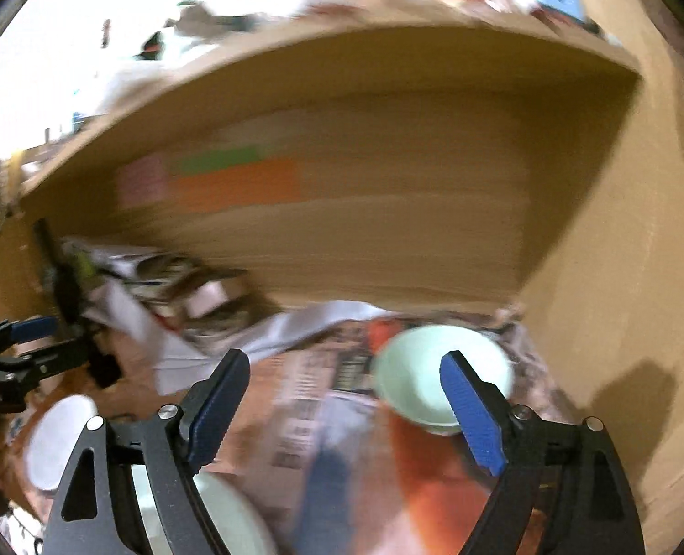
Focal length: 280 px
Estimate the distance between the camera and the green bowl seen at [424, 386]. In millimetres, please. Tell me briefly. Around 299mm.
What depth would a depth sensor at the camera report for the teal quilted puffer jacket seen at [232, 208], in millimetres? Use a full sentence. I don't see the teal quilted puffer jacket anywhere in the frame.
